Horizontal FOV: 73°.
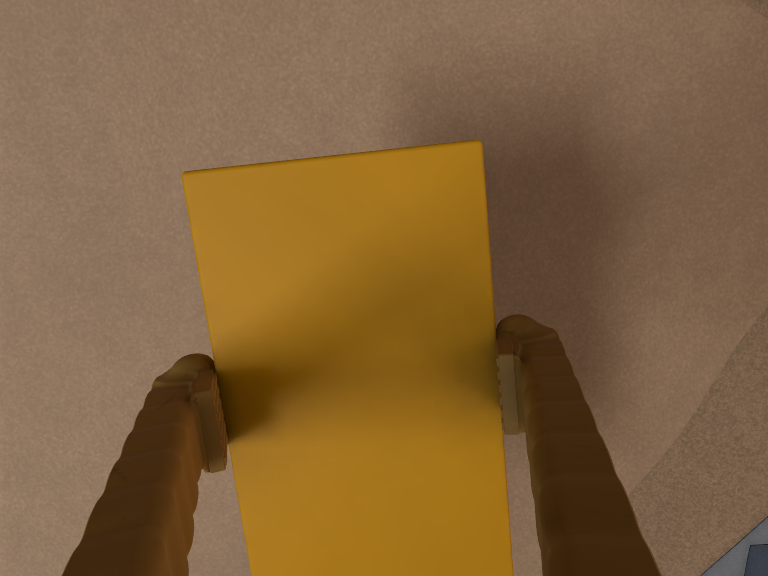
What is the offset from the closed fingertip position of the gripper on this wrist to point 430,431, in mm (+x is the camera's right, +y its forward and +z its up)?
(30, -8, -21)

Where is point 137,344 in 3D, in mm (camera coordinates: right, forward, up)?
(-185, 387, -42)

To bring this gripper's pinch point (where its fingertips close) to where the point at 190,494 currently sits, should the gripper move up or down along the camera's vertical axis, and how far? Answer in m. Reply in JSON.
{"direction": "down", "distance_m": 0.023}

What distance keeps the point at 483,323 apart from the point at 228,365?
0.350 feet

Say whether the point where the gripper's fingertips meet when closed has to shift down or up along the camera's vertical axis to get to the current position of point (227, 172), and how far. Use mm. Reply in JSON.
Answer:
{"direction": "up", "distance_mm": 85}

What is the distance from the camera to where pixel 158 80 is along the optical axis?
1.169ft

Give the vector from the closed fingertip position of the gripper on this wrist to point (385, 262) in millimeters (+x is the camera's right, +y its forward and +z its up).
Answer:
(11, -22, 51)

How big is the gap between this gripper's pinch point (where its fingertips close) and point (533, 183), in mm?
224

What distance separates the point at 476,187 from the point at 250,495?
0.529 ft

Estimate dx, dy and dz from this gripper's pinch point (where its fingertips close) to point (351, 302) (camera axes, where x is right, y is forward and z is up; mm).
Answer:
(-3, -20, 34)

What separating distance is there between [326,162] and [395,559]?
17.6 cm

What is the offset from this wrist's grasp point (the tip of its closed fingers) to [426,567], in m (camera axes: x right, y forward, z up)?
(0.029, 0.003, -0.086)

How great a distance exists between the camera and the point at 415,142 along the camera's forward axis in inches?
14.59

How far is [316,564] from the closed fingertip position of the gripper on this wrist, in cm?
8.5

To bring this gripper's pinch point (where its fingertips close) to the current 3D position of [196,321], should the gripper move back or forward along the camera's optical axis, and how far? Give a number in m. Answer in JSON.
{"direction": "forward", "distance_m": 0.156}

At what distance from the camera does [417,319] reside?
21.3 centimetres

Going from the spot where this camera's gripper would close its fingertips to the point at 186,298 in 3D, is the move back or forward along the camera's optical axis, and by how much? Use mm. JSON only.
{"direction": "forward", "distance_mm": 152}

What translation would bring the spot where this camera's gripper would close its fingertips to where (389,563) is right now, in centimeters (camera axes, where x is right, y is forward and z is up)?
(1.3, 0.2, -8.3)

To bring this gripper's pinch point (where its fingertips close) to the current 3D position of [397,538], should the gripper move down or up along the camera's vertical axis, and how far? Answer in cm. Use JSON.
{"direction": "down", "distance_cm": 7.1}

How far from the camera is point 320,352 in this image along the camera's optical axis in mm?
213
